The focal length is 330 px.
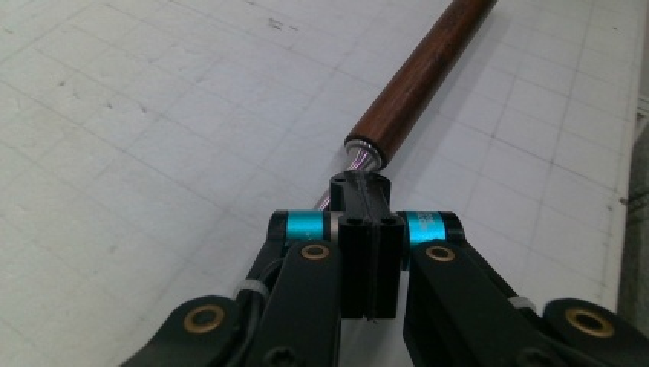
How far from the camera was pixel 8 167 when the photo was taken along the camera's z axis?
0.387 ft

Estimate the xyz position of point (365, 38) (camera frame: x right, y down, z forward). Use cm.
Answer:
(1.9, -7.0, 16.0)

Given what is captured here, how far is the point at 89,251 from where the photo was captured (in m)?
0.105

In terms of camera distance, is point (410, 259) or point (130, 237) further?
point (130, 237)

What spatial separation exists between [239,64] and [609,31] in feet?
0.624

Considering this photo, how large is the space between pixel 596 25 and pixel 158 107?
0.727ft

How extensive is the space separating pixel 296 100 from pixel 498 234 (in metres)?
0.093

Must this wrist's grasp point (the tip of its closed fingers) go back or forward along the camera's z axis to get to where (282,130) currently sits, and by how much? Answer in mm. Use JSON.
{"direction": "forward", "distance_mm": 18}

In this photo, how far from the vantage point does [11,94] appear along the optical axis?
13.5 centimetres

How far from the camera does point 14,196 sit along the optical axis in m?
0.113

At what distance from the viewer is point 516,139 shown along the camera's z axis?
0.135 metres

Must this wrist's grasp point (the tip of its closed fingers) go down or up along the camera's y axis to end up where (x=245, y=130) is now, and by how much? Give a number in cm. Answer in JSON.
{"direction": "up", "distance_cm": 2.8}

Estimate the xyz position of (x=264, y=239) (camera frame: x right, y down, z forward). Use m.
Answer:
(-0.020, 0.018, 0.109)

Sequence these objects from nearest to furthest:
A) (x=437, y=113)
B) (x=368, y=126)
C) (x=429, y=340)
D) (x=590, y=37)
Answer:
(x=429, y=340), (x=368, y=126), (x=437, y=113), (x=590, y=37)

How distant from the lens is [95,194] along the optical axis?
0.114 metres

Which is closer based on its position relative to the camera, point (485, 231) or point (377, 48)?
point (485, 231)

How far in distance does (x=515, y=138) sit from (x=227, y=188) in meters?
0.116

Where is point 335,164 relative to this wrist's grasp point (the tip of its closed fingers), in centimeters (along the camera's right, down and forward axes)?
(-0.5, -1.5, 1.1)

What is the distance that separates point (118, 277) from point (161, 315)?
0.75 inches

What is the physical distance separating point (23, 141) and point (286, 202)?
103 mm

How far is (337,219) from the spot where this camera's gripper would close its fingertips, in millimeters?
35

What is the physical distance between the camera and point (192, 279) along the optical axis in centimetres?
10.2

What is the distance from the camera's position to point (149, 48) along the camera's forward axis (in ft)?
0.497

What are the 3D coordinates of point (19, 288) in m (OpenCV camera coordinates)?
(-0.091, 0.031, 0.098)

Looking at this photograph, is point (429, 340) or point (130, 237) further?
point (130, 237)

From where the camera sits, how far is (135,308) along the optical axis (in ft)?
0.319

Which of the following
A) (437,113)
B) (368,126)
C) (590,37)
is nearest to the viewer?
(368,126)
